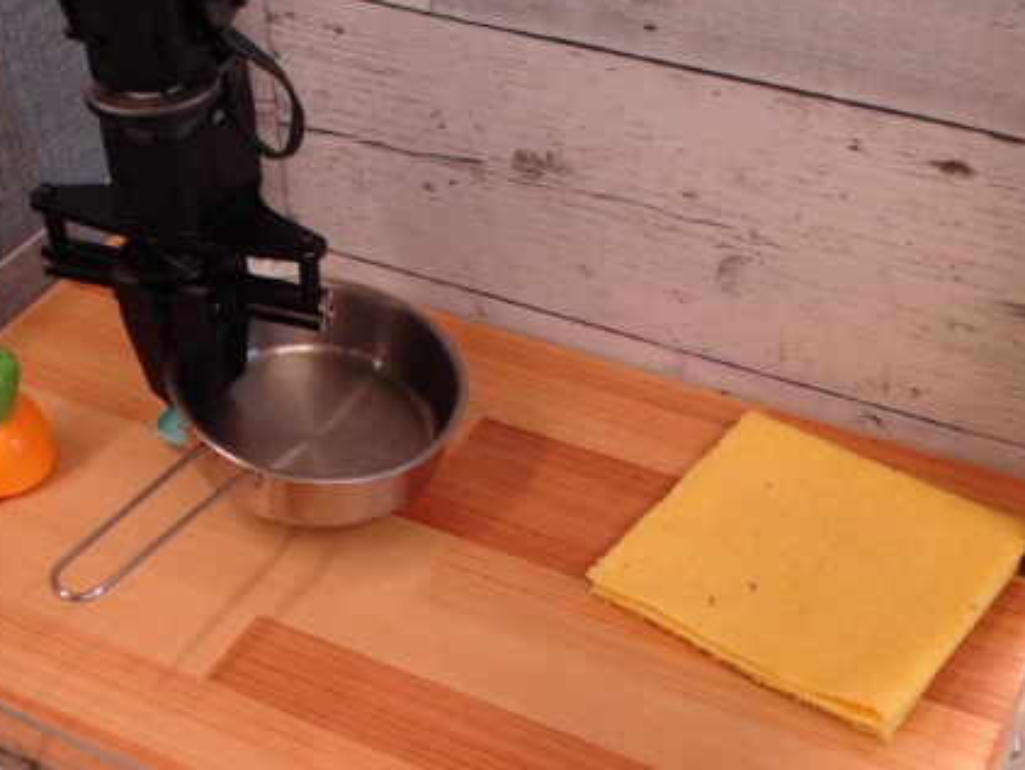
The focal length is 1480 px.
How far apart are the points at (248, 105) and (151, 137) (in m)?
0.041
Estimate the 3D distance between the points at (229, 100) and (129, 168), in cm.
3.7
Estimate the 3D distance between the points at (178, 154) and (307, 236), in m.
0.045
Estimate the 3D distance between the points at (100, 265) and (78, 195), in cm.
2.3
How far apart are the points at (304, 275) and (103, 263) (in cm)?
7.3
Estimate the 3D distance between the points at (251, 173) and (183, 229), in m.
0.035
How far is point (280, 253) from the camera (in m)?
0.445
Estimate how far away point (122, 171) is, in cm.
44.2
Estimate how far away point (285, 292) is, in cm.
45.9
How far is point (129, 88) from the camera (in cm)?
42.1
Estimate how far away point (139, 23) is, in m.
0.408
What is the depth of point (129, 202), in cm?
44.9
